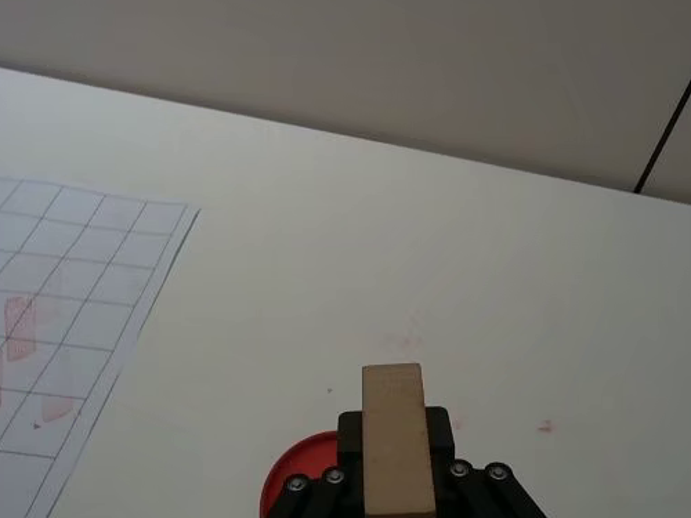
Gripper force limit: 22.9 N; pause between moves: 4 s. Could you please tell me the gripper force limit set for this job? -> 22.9 N
Let me know the depth of the point at x=395, y=404. I need it in mm. Number only. -> 153
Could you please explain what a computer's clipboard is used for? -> It temporarily holds copied or cut content so that it can be pasted somewhere else.
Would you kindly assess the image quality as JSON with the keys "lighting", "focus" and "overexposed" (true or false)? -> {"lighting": "dim and soft", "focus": "slightly soft", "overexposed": false}
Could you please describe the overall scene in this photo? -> A black gripper at the bottom of the view is holding a pale wooden block above a white table, with part of a round red object just behind it. A white sheet printed with a grid lies on the left and has some faint red marks on it. A plain greyish wall fills the background, with a dark thin line at the upper right.
